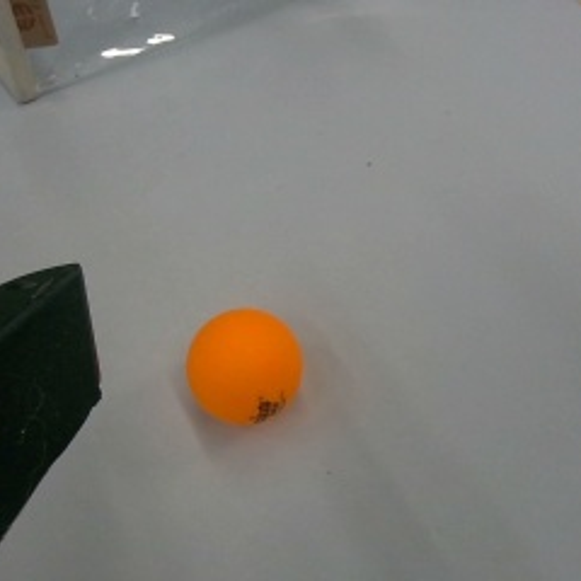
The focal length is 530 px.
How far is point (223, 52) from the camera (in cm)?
31.8
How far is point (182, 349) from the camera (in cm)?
21.0
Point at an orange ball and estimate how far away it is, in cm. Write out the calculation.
Position in the image: (243, 364)
Opposite edges: (219, 315), (270, 417)
Apparent size = sqrt((270 - 219)^2 + (417 - 315)^2) = 114 px
True size ≈ 3.8 cm
Depth = focal length * true size / apparent size = 530 * 3.8 / 114 = 17.7 cm
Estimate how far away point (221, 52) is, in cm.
31.8
